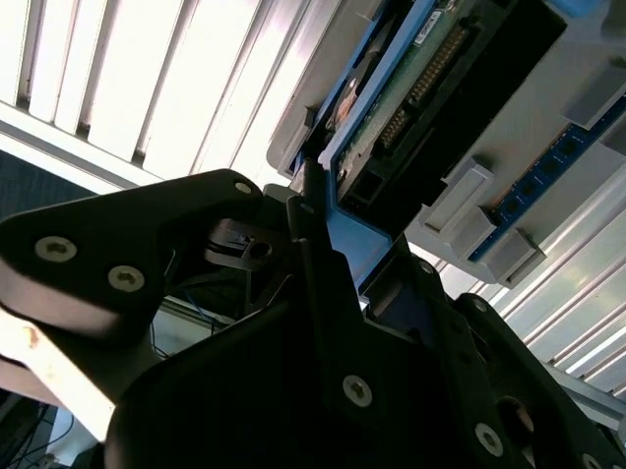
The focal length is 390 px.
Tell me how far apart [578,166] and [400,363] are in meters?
0.244

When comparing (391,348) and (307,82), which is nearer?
(391,348)

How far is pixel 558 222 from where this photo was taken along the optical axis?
0.275 m

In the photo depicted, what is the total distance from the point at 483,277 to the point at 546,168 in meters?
0.097

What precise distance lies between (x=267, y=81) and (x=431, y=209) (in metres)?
0.139

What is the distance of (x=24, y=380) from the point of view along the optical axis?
73 millimetres

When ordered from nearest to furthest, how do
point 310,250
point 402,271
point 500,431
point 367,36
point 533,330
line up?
1. point 500,431
2. point 310,250
3. point 402,271
4. point 367,36
5. point 533,330

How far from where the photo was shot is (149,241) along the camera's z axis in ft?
0.254

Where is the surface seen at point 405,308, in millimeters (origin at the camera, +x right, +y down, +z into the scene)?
(26, 21, 110)

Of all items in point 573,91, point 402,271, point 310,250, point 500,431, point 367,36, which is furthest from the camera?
point 573,91

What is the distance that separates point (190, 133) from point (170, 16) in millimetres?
70

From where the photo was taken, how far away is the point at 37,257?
6.5 cm

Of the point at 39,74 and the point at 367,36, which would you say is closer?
the point at 367,36

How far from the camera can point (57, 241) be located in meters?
0.069

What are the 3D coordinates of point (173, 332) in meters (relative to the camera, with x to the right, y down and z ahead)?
(-0.467, 0.330, 1.304)

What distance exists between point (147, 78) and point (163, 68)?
13 mm

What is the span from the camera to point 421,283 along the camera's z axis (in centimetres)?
11.1

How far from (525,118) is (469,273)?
121 millimetres

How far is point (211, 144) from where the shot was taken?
0.266m

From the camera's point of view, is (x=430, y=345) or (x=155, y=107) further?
(x=155, y=107)

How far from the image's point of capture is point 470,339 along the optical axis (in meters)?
0.090

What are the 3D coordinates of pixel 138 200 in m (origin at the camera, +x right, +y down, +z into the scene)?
(-0.039, -0.008, 0.087)

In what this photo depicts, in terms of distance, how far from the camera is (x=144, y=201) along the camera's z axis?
0.088 m
